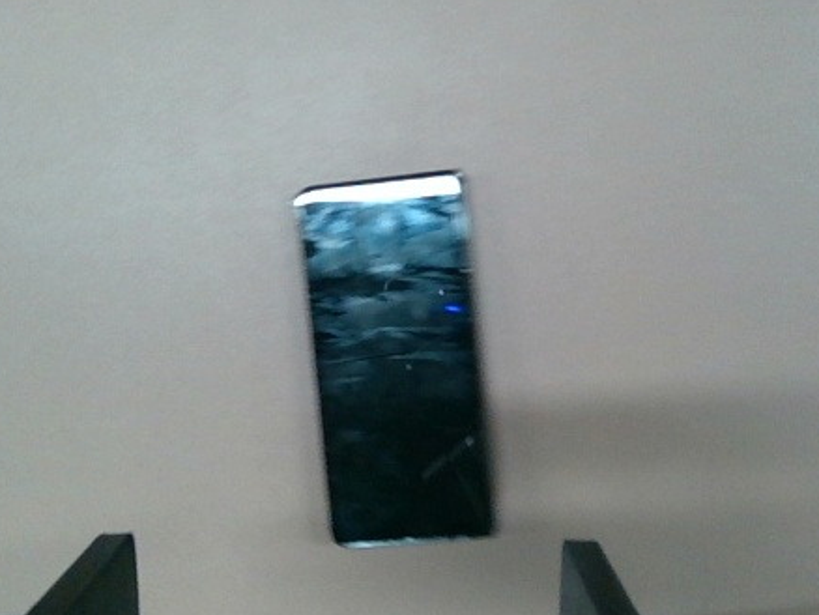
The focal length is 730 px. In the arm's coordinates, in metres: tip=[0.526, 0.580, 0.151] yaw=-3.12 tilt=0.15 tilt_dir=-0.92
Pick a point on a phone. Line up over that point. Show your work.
Phone: pixel (393, 367)
Going straight down, the gripper lands at: (405, 434)
Error right in the picture ≈ -0.004 m
Error up in the picture ≈ 0.029 m
Picture right, in the arm's axes = (cos(yaw), sin(yaw)) = (cos(-3.12), sin(-3.12)) = (-1.000, -0.022)
Picture up, in the arm's axes = (-sin(yaw), cos(yaw)) = (0.022, -1.000)
Move = error right · picture right + error up · picture up = -0.004 · (-1.000, -0.022) + 0.029 · (0.022, -1.000) = (0.005, -0.029) m
Target = tip + move = (0.526, 0.580) + (0.005, -0.029) = (0.531, 0.551) m
Distance to move = √(0.005² + (-0.029)²) = 0.029 m
Already lined up (within 0.02 m)? 0.029 ≥ 0.02, so no
